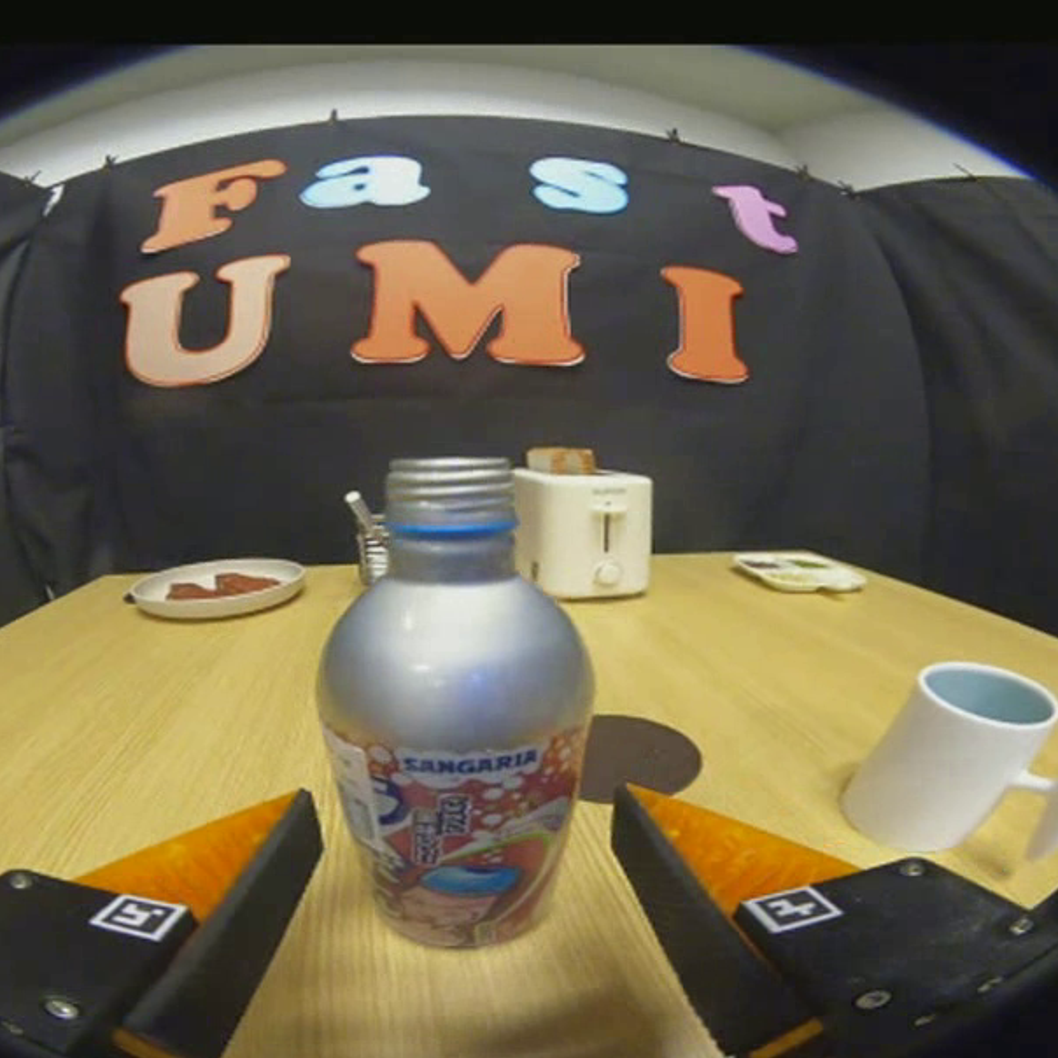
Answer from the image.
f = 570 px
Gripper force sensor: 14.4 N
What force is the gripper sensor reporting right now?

14.4 N

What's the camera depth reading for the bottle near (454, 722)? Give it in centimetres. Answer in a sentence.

Measured from the camera, the bottle near (454, 722) is 11.3 cm away.

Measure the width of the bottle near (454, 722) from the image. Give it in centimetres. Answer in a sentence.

The bottle near (454, 722) is roughly 6.3 cm across.

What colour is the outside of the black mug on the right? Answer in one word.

White

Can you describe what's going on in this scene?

A gripper with two jaws is open around a silver metal bottle with a colourful label, standing on a light wooden table. Around it are a mug, a toaster with bread, a plate with reddish-brown pieces of something and a small divided dish. Behind the table, a black curtain carries big colourful letters spelling "Fast UMI".

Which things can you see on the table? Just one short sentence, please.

There is a metal bottle, a mug, a toaster with bread, a plate, a divided dish, a dark round mat and a small container with a handle sticking out.

